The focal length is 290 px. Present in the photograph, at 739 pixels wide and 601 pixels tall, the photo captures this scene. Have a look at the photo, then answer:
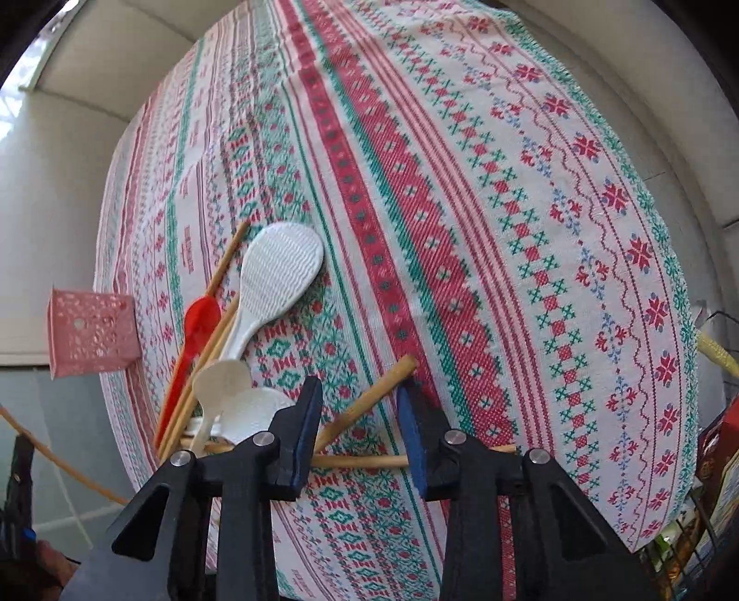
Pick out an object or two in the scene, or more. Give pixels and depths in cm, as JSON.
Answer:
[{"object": "wooden chopstick", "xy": [370, 402], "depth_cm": 12.3}, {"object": "white rice paddle", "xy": [281, 272], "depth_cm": 14.2}, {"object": "red spoon", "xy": [196, 323], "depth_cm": 16.6}]

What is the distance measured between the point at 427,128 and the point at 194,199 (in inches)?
7.24

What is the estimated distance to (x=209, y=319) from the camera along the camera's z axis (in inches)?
6.54

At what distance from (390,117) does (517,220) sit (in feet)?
0.289

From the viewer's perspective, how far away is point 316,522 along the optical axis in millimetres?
143

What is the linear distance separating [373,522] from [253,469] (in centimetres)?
10.7

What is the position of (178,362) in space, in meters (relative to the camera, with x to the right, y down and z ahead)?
(-0.139, 0.038, 0.181)

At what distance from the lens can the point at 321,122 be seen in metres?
0.145

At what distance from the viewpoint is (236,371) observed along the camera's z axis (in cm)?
14.8

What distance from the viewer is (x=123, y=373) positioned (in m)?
0.244

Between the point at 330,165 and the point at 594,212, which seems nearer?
the point at 594,212

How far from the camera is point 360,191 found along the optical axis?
13.6 cm

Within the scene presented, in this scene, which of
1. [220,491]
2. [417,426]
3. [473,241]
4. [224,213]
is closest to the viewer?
[220,491]

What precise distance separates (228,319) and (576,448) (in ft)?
0.674

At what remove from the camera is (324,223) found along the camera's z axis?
0.144 metres

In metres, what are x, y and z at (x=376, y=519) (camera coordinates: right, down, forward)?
(0.008, 0.117, 0.129)

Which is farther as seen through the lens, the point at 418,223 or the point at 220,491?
the point at 418,223

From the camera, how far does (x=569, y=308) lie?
0.323 feet
